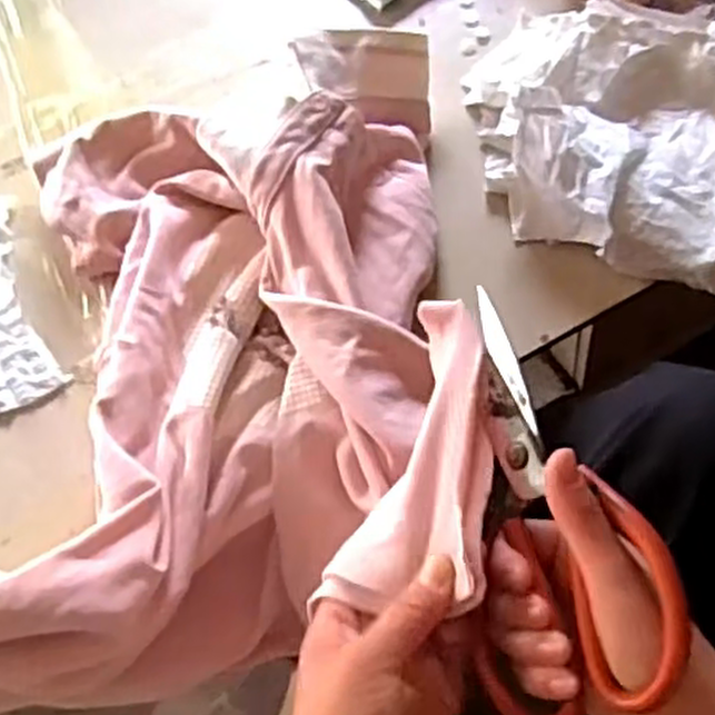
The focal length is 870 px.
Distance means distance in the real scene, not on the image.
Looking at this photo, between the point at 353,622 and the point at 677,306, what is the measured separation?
596 millimetres

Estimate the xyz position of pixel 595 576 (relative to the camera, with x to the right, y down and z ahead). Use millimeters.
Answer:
(98, 90, 348)

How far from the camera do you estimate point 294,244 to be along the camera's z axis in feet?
1.905

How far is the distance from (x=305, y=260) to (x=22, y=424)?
219 millimetres

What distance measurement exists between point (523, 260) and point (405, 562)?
28.7 centimetres

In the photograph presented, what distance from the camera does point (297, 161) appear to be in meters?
0.580

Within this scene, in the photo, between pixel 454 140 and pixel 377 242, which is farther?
pixel 454 140

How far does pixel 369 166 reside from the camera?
1.996 feet

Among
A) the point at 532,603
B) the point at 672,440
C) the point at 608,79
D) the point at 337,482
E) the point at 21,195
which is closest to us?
the point at 532,603

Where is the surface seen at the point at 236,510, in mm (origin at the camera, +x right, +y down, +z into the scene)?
(-72, 95, 559)

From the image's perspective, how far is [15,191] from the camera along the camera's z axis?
707mm

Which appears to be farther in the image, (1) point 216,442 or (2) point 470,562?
(1) point 216,442

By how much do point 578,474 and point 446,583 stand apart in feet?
0.249

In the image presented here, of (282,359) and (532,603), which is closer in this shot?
(532,603)

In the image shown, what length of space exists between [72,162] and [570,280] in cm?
36.2

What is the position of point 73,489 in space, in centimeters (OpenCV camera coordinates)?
(-17.6, 8.4, 58.9)

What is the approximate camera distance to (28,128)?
2.387 ft

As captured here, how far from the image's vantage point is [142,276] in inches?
24.15

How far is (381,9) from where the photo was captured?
0.726m

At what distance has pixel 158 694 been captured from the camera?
1.975 ft

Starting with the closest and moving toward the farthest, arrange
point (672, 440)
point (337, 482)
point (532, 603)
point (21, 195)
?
point (532, 603) < point (672, 440) < point (337, 482) < point (21, 195)

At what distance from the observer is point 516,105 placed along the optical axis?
591mm

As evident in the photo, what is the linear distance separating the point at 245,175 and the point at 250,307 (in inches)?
3.43
